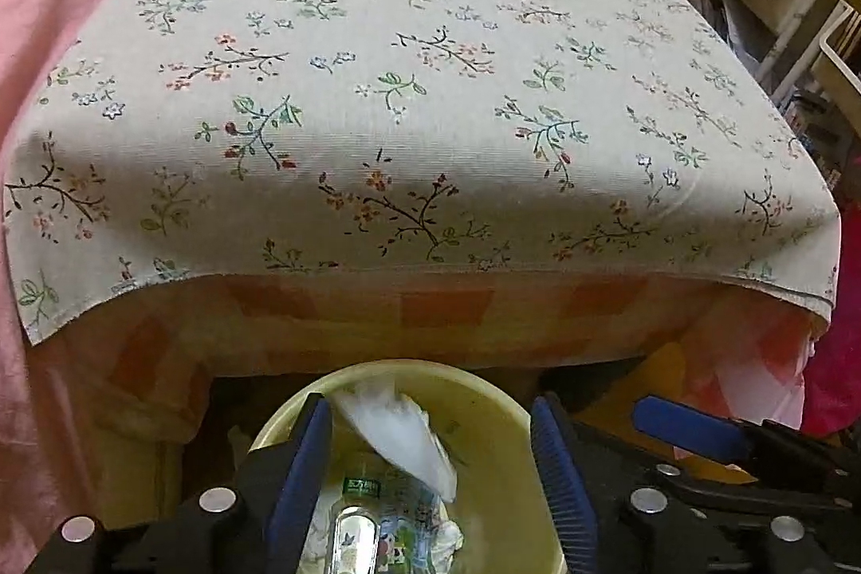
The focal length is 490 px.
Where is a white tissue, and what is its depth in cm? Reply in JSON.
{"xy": [384, 416], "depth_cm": 33.1}
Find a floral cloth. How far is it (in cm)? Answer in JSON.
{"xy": [247, 110], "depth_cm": 18.1}
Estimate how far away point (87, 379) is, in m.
0.233
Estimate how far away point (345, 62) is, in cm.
21.3
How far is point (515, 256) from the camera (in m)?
0.254
